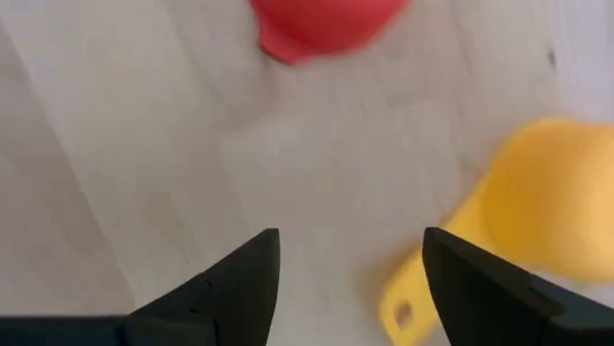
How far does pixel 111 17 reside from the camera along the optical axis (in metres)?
0.118

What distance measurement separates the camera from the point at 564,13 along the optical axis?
168 mm

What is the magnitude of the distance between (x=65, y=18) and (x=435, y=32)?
0.442ft

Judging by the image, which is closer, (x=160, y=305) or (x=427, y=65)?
(x=160, y=305)

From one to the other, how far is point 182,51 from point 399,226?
0.362 ft

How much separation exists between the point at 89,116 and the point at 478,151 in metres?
0.157

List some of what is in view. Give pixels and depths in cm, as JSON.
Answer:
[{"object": "yellow handle", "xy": [405, 308], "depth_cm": 16.0}]

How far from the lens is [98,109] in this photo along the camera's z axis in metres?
0.120

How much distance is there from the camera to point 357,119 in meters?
0.146

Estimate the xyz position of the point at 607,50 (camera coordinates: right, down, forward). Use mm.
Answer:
(152, -62, 179)

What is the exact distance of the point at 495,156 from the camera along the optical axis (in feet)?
0.549

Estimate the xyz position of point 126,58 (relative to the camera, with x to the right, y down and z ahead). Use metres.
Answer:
(-0.059, -0.038, 0.120)

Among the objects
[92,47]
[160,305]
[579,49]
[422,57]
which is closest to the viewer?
[160,305]

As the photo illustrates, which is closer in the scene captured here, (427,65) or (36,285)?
(36,285)

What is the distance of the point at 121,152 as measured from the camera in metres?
0.123

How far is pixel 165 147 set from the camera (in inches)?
5.01

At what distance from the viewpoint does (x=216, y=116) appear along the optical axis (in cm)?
13.1

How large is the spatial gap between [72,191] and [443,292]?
0.392 feet
